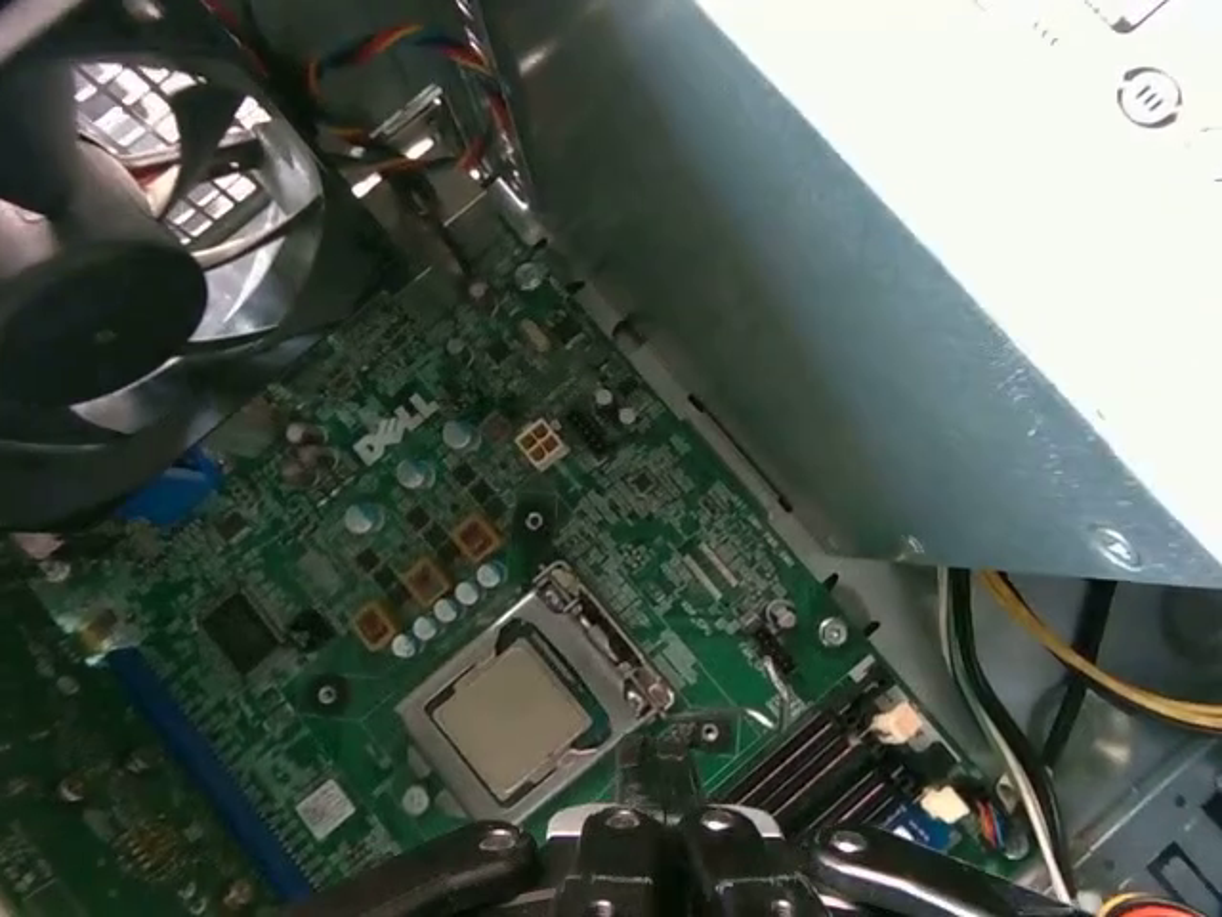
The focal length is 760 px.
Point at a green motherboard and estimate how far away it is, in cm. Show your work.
Position in the image: (468, 444)
Edge pixels: (248, 800), (689, 424)
Size in the image = √((689 - 248)² + (800 - 424)²) = 580 px
Physical size ≈ 16.2 cm
Depth = focal length · physical size / size in the image = 760 · 16.2 / 580 = 21.2 cm
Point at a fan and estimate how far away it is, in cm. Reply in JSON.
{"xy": [125, 362], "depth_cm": 13.0}
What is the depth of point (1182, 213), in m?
0.072
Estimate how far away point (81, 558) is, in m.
0.216
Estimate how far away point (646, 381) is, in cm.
21.8
